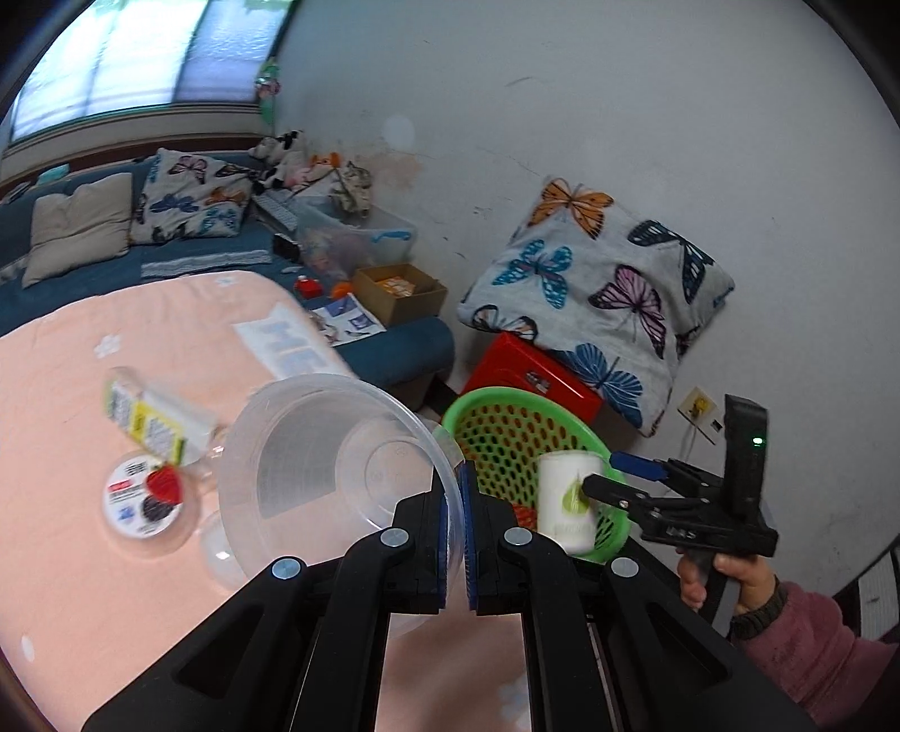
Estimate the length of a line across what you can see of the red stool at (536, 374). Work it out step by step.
Physical size ≈ 25.2 cm
Edge pixels: (480, 361), (589, 388)
Apparent size = √((589 − 480)² + (388 − 361)²) = 112 px
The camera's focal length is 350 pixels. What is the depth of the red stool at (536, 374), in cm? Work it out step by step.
Depth = focal length × physical size ÷ apparent size = 350 × 25.2 ÷ 112 = 78.8 cm
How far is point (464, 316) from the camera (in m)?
0.892
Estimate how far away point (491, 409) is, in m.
0.485
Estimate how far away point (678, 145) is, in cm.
59.9
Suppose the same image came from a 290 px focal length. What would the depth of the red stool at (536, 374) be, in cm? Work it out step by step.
Depth = focal length × physical size ÷ apparent size = 290 × 25.2 ÷ 112 = 65.2 cm
